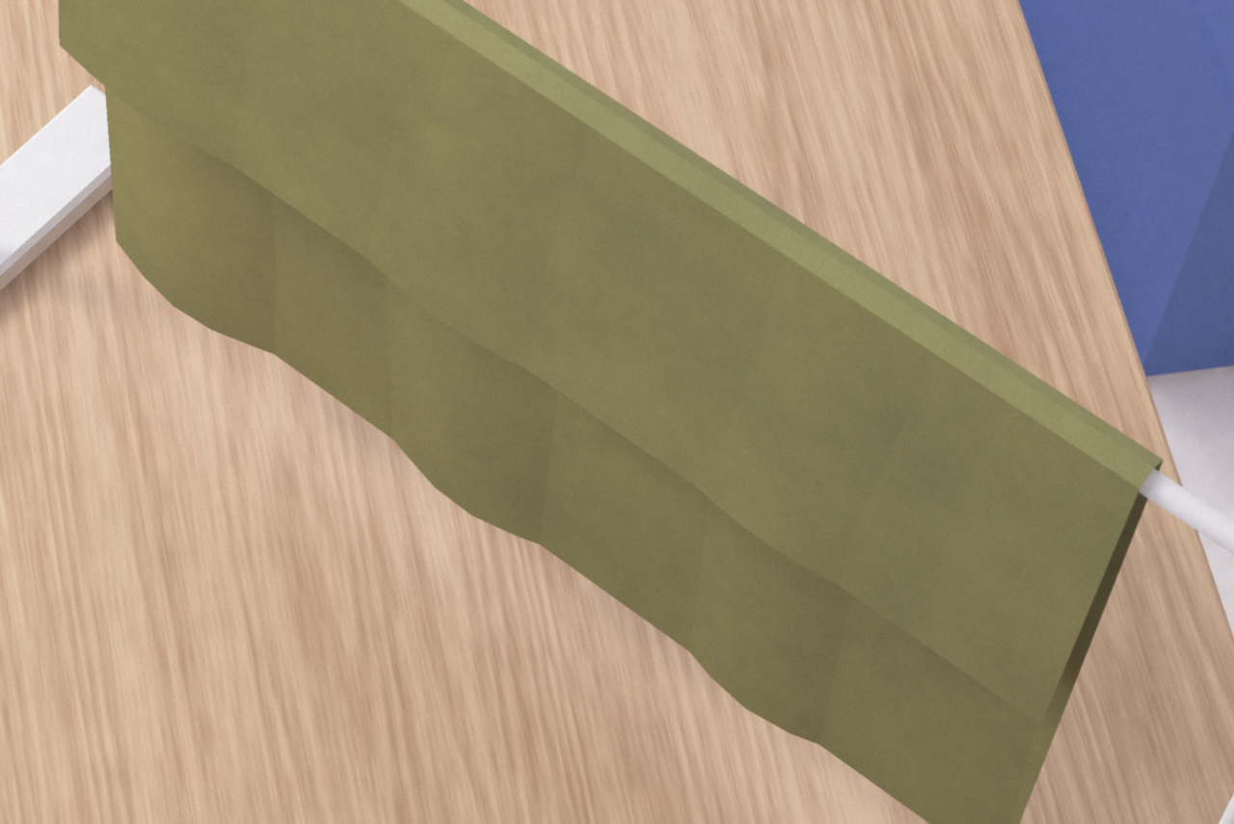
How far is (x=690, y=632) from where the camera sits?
1.10m

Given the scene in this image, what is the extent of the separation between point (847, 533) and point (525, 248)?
0.370 feet

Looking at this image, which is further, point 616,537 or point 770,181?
point 770,181

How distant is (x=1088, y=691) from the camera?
117.6cm

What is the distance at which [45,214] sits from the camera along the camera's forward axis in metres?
1.22

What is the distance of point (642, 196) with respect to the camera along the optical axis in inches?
36.58

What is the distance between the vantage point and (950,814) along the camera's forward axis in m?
1.07

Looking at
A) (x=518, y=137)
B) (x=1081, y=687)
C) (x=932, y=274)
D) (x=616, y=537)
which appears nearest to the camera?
(x=518, y=137)

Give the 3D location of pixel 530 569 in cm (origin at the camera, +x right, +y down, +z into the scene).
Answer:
(-2.7, 5.0, 118.1)

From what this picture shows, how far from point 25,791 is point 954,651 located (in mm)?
309

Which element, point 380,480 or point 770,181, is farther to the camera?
point 770,181

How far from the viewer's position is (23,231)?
1.22 m

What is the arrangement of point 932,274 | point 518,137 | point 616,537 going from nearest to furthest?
1. point 518,137
2. point 616,537
3. point 932,274

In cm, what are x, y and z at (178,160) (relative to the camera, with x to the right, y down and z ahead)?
(-12.9, -7.4, 109.4)

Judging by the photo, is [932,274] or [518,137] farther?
[932,274]

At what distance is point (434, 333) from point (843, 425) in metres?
0.17

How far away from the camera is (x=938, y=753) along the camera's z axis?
105.3cm

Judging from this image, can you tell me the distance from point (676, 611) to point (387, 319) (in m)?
0.12

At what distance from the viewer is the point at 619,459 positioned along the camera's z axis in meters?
1.06

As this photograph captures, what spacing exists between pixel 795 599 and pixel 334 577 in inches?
7.55

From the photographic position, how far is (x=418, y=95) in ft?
3.15

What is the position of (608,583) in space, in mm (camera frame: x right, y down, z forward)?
(-2, 51, 1113)

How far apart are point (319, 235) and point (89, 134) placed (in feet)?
0.62
